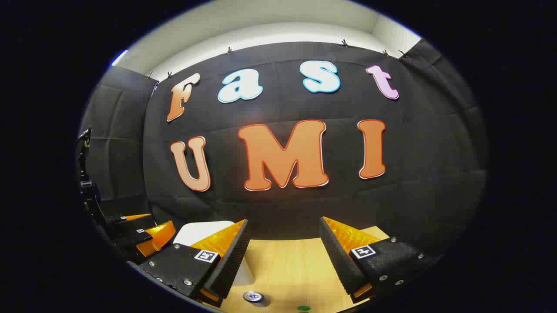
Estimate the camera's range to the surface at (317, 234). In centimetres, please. 71.7 cm
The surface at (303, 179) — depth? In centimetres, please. 64.6 cm
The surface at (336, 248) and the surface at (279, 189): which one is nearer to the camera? The surface at (336, 248)
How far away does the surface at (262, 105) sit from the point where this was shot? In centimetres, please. 62.8 cm
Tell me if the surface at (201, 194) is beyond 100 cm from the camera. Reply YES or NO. NO
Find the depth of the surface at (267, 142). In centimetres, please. 62.9 cm
